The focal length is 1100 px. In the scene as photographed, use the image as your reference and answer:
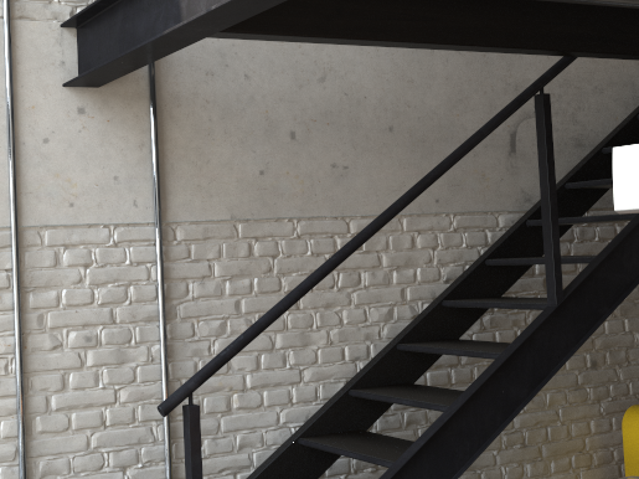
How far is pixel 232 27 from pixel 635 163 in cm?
171

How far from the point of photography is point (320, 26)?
11.5ft

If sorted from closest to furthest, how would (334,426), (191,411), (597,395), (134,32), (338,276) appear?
(191,411), (134,32), (334,426), (338,276), (597,395)

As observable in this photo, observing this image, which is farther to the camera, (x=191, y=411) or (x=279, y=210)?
(x=279, y=210)

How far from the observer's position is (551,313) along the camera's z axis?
409 cm

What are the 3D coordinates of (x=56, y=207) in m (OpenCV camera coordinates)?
(-0.99, -0.12, 4.09)

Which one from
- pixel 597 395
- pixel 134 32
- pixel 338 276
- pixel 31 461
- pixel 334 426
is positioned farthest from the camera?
pixel 597 395

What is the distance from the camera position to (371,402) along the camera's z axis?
4.53 metres

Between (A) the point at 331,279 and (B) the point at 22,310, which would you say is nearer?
(B) the point at 22,310

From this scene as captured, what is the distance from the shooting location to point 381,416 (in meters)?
4.82

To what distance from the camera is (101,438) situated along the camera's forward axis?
416 centimetres

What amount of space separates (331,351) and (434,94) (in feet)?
4.17

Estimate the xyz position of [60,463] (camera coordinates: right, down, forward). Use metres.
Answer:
(-0.96, 0.83, 4.08)

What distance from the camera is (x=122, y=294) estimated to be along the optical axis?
13.9 feet

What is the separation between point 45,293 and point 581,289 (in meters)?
2.01

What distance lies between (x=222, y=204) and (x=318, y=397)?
92cm

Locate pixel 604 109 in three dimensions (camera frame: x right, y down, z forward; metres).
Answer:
(1.42, -0.65, 5.56)

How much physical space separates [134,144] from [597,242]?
246cm

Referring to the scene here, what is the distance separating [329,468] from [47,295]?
1426mm

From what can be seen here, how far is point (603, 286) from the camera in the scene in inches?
168

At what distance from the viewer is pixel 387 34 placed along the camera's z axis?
364cm

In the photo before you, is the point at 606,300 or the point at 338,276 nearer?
the point at 606,300

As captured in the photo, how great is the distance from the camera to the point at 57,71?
4113 millimetres
